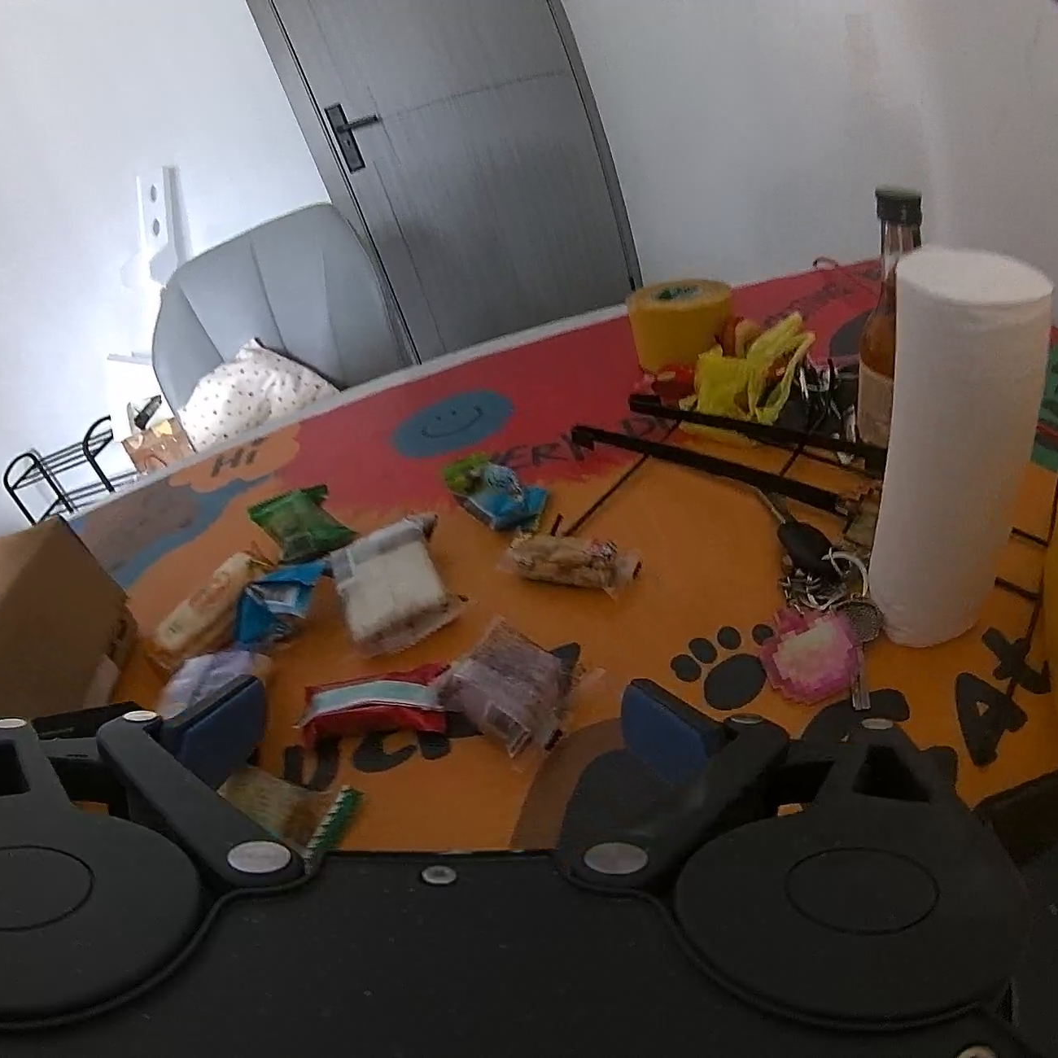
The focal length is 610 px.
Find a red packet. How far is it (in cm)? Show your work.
Position in the image: (378, 705)
Edge pixels: (369, 679), (374, 733)
Apparent size = √((374 − 369)² + (733 − 679)²) = 54 px
Physical size ≈ 2.4 cm
Distance = focal length × physical size / apparent size = 610 × 2.4 / 54 = 27.1 cm
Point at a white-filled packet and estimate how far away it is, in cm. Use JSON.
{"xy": [394, 599], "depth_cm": 28.7}
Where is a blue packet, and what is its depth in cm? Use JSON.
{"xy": [276, 607], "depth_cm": 30.4}
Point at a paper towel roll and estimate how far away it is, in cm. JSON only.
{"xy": [951, 456], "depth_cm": 13.8}
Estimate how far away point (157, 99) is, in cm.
140.3
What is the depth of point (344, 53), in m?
1.38
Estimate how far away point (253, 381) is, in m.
1.01
